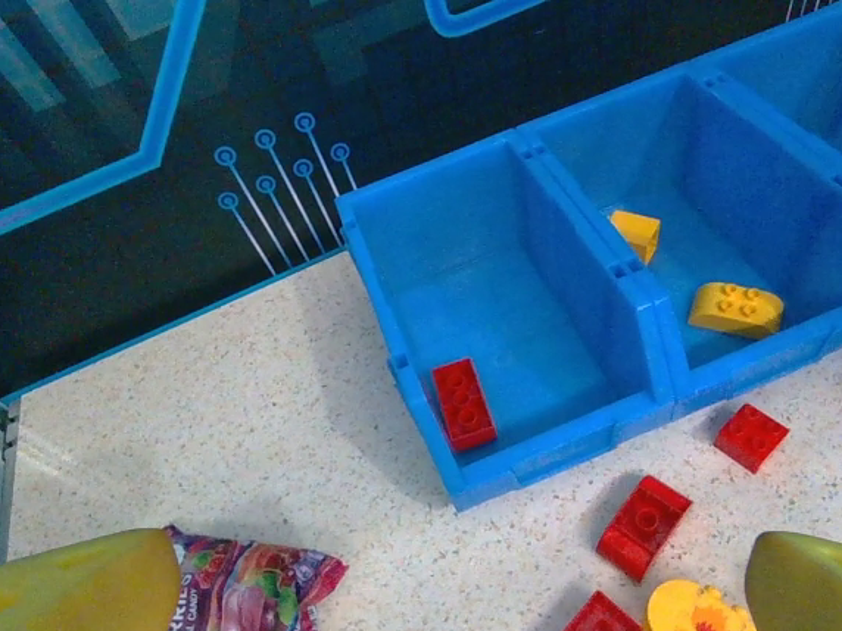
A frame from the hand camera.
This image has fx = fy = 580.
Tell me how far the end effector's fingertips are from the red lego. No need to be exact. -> approx. 13 inches
